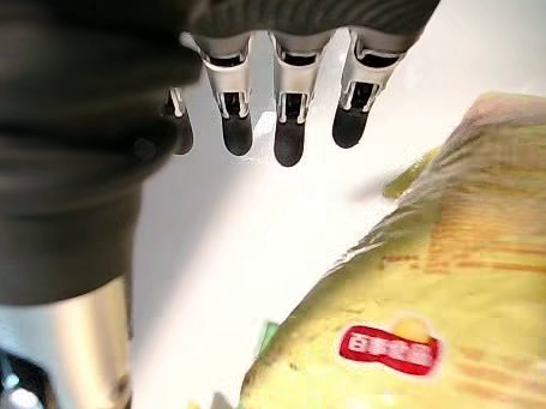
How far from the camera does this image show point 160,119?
6.1cm

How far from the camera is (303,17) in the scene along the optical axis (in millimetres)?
80

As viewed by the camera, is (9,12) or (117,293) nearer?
(9,12)

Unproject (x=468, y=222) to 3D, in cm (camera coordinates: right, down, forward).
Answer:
(5.0, 0.5, 10.5)

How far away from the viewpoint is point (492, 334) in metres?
0.087

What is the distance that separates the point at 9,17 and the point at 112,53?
0.45 inches

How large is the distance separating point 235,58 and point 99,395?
11.1 cm

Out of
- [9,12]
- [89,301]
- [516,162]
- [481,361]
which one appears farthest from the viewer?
[516,162]

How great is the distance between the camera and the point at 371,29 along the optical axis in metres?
0.090

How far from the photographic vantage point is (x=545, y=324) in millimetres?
85

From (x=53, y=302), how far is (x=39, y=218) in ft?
0.052

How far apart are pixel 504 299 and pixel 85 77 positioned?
0.094 metres

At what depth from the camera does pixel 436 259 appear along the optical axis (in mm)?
100

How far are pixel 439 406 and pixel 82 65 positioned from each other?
9.5 cm

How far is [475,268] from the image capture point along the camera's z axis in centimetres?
9.5

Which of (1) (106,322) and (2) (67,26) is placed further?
(1) (106,322)

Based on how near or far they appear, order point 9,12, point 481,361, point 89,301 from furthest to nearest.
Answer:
point 481,361 > point 89,301 > point 9,12

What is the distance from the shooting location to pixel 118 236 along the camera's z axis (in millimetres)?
62

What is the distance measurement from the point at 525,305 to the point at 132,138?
88 mm

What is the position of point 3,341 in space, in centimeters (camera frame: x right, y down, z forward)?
(-4.7, 2.4, 6.0)

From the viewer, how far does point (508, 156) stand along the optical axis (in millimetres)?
125

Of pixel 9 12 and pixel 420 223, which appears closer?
pixel 9 12

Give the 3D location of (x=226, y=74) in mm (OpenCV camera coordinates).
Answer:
(-17, -47, 142)
